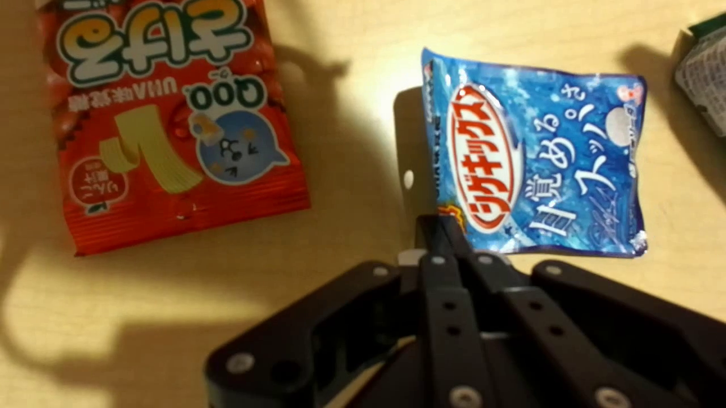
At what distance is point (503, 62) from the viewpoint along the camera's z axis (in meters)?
0.202

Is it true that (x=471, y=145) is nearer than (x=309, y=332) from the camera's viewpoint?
No

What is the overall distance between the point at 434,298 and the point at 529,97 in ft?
0.375

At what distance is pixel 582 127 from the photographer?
178mm

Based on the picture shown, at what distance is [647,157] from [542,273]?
0.124m

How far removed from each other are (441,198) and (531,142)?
0.046m

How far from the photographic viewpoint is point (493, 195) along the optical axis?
0.171 m

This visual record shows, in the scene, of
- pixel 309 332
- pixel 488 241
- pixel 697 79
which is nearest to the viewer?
pixel 309 332

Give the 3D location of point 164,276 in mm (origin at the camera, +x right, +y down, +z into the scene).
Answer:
(-90, 32, 186)

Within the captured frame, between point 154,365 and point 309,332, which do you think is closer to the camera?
point 309,332

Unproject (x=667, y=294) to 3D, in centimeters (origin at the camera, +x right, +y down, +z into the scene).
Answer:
(14.2, 4.2, 19.6)

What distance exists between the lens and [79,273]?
18.4cm

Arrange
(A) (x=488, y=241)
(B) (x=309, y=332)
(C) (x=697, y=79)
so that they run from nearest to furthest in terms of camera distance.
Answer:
1. (B) (x=309, y=332)
2. (A) (x=488, y=241)
3. (C) (x=697, y=79)

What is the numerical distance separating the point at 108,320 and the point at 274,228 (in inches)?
3.23

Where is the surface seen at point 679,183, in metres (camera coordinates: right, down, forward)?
(0.151, -0.010, 0.201)

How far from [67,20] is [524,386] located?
8.55 inches

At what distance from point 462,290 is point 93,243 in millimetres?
157

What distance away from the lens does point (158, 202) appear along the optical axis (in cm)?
17.7

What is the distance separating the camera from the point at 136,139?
0.576ft

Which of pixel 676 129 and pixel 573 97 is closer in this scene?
pixel 573 97

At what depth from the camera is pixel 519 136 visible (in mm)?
175

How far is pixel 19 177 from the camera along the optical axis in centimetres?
18.6

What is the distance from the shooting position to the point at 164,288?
0.185m
